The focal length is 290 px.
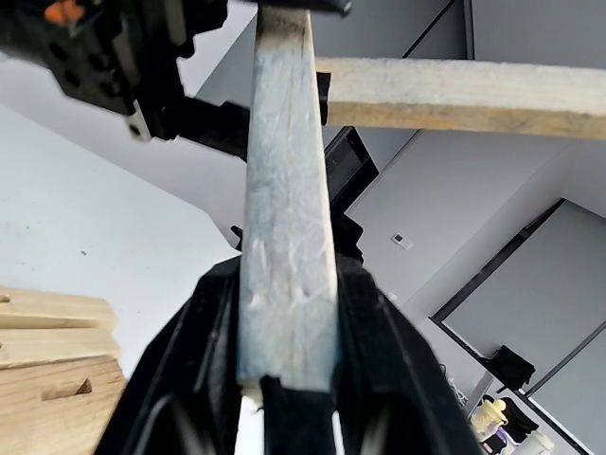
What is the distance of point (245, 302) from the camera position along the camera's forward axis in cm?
6.5

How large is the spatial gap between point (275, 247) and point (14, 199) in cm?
45.3

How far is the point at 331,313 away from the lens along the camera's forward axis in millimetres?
64

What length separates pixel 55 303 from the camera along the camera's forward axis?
0.276m

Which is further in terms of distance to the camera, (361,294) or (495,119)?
(495,119)

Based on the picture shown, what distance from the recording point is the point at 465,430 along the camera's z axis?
46 millimetres

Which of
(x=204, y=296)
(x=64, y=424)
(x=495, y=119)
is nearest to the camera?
(x=204, y=296)

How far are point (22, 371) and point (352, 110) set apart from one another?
0.286 metres

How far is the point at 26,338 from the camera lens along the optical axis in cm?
23.0

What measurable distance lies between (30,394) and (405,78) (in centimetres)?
29.3

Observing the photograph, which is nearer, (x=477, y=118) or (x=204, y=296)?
(x=204, y=296)

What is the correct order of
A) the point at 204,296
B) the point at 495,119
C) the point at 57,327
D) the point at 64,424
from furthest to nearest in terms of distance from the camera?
the point at 57,327
the point at 64,424
the point at 495,119
the point at 204,296

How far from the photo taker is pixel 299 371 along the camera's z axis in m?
0.059

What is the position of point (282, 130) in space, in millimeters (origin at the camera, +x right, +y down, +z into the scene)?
(-5, -36, 92)

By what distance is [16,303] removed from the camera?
0.810 feet

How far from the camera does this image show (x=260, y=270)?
0.069 metres

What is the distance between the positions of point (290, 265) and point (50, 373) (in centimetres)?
26.4

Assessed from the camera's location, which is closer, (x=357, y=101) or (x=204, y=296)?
(x=204, y=296)

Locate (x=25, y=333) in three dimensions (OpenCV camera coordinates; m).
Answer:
(-0.224, 0.074, 0.233)

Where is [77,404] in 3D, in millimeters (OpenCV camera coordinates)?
(-157, 114, 203)

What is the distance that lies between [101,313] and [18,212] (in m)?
0.175

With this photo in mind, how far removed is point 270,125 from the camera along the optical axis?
0.093 meters

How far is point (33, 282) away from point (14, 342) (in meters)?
0.083
